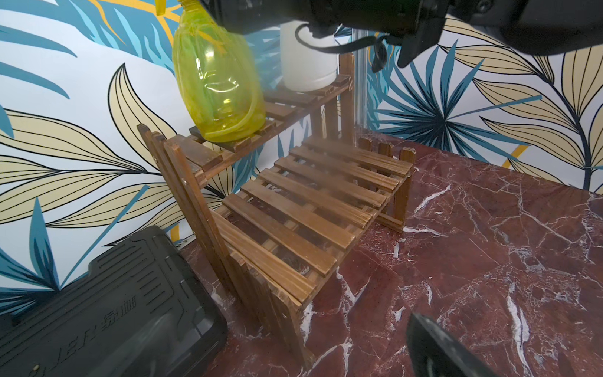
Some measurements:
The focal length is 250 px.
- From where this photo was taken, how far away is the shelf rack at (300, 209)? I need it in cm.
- 36.3 cm.
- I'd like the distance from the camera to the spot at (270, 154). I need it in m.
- 0.686 m.
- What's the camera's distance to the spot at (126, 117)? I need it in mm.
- 418 mm.
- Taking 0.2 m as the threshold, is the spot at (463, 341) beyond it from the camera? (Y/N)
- Y.
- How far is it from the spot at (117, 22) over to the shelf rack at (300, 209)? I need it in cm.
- 39.2 cm.
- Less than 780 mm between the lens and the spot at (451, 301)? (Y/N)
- Y.
